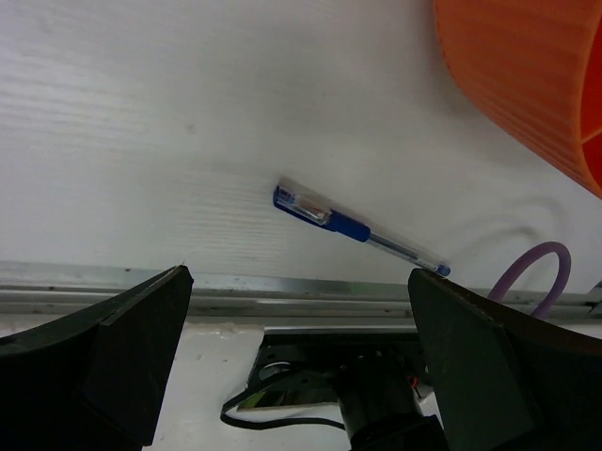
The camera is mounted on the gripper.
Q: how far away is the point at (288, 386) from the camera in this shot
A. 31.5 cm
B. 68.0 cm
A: A. 31.5 cm
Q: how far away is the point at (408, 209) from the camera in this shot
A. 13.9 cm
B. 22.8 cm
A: B. 22.8 cm
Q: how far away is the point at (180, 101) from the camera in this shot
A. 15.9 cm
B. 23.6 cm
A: A. 15.9 cm
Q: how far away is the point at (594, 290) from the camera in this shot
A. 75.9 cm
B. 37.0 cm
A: B. 37.0 cm
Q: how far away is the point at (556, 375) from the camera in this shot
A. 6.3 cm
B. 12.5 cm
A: A. 6.3 cm
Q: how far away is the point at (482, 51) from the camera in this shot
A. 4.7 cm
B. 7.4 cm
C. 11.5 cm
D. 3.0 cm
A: C. 11.5 cm
